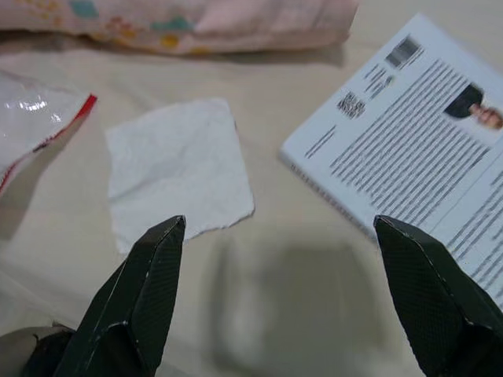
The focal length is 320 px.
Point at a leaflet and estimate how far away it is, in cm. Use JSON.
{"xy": [416, 133], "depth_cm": 21.2}
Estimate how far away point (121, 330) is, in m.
0.065
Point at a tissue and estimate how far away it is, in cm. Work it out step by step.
Location: (177, 169)
Endpoints: (108, 190), (242, 156)
Span in the image = √((242 − 108)² + (190 − 156)²) = 138 px
Actual span ≈ 9.8 cm
Depth = focal length × actual span ÷ span in the image = 320 × 9.8 ÷ 138 = 22.7 cm
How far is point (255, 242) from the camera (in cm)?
20.2
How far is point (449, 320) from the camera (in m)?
0.070
